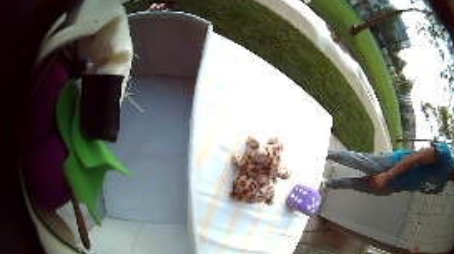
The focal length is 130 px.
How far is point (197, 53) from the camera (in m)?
0.169
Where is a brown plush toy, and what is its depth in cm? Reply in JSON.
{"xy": [260, 168], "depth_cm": 22.6}
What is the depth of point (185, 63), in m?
0.191
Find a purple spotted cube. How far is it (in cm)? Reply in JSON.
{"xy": [303, 200], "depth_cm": 29.1}
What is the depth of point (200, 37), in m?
0.137
